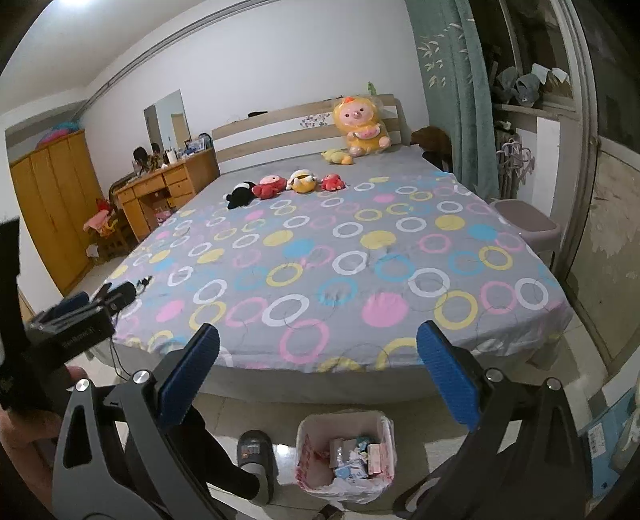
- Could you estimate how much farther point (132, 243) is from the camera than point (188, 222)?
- 1.07 m
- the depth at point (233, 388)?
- 0.57 m
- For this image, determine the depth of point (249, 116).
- 2.05 m
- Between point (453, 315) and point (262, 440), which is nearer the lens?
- Point (453, 315)
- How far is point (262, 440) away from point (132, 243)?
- 2.86 m
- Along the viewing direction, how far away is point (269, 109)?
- 2.03 m
